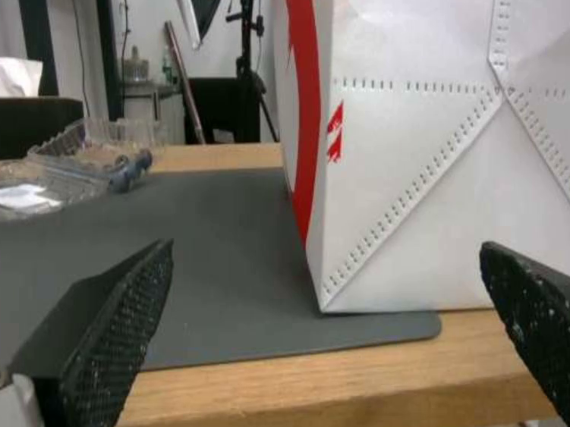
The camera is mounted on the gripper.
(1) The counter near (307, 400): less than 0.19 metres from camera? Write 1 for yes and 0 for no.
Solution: 1
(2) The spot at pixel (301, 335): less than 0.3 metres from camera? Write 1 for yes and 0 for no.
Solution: 1
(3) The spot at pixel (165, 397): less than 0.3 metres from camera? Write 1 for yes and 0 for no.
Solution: 1
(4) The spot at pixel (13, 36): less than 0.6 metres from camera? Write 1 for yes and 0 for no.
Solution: 0
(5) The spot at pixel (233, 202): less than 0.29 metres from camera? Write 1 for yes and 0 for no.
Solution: 0
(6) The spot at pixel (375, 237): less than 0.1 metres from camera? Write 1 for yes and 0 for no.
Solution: 0
